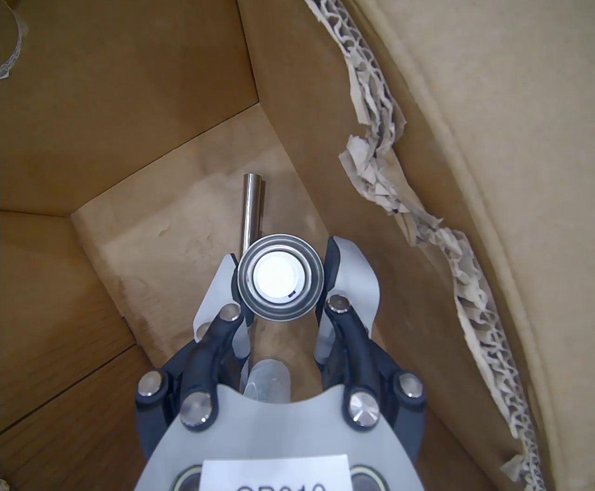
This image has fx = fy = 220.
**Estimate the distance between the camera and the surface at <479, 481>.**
The surface at <479, 481> appears at a camera distance of 12.0 centimetres.

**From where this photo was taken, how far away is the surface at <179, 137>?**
The depth of the surface at <179, 137> is 19.3 centimetres.

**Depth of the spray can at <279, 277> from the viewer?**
The depth of the spray can at <279, 277> is 9.7 centimetres.

